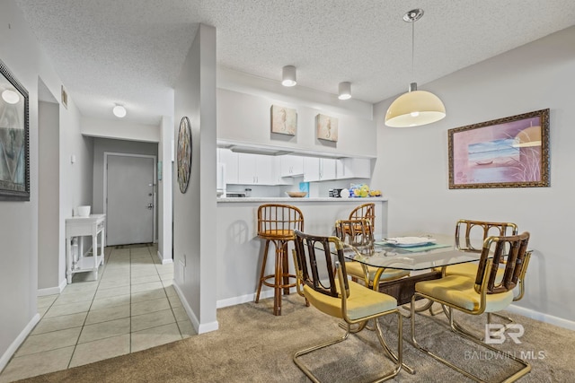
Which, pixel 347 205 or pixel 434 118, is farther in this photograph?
pixel 347 205

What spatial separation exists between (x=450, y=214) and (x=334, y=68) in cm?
207

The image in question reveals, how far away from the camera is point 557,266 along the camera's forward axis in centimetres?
236

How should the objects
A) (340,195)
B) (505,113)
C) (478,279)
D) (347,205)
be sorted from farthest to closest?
(340,195)
(347,205)
(505,113)
(478,279)

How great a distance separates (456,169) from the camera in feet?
10.0

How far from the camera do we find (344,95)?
11.1 ft

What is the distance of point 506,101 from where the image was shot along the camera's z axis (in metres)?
2.68

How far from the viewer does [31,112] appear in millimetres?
2178

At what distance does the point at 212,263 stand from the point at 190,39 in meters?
1.93

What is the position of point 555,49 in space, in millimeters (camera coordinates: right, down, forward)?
(2283, -1208, 2379)

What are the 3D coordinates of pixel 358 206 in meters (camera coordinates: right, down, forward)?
(0.88, 0.19, 3.47)

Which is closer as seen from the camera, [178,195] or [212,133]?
[212,133]

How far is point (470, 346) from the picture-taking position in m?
1.98

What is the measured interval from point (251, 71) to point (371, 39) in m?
1.29

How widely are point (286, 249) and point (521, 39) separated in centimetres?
284

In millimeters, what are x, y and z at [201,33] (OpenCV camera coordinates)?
(-683, -1259, 2225)

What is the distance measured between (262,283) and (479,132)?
2.69 m

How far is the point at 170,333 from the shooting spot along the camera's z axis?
2225mm

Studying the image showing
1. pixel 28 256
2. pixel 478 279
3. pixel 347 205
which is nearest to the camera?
pixel 478 279

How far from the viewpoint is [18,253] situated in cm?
198

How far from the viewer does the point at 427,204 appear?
3385mm

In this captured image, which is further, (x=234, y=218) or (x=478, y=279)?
(x=234, y=218)

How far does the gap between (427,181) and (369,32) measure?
6.20ft
